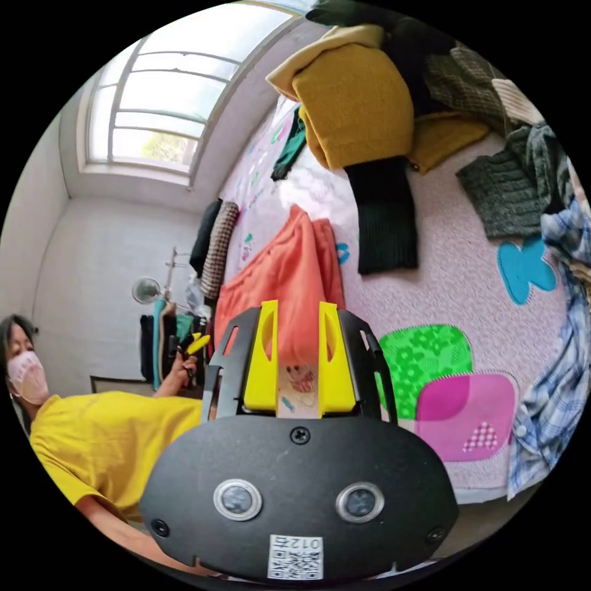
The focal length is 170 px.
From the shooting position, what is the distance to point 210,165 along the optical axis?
64.12 inches

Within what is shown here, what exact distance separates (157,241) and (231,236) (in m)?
1.989

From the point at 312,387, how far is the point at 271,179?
2.574 ft

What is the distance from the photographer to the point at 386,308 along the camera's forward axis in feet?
0.774

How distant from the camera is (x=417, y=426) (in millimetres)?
159

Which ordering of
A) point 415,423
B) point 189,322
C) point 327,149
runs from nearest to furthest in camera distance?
point 415,423 → point 327,149 → point 189,322

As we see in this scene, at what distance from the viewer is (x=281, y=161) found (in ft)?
1.818

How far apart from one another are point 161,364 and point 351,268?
971 mm

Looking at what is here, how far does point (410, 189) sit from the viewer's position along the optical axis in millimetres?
206

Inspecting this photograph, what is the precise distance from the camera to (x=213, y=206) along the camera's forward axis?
1286 mm

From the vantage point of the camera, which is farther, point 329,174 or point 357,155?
point 329,174

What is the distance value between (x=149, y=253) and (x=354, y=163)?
2.764 m

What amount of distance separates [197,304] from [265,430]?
64.48 inches

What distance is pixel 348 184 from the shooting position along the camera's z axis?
313 millimetres

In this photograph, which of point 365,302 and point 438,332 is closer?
point 438,332

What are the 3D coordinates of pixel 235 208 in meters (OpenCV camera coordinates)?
(-0.354, -0.537, 0.886)

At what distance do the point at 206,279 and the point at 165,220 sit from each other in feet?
7.072

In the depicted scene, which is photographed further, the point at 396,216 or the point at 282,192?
the point at 282,192

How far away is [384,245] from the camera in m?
0.233

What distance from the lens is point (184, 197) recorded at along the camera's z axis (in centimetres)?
202.3

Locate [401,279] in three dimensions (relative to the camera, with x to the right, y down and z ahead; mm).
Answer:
(152, -31, 221)

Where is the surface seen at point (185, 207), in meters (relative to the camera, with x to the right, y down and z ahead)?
(-1.793, -1.511, 2.210)

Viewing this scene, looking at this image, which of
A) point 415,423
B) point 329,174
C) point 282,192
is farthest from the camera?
point 282,192
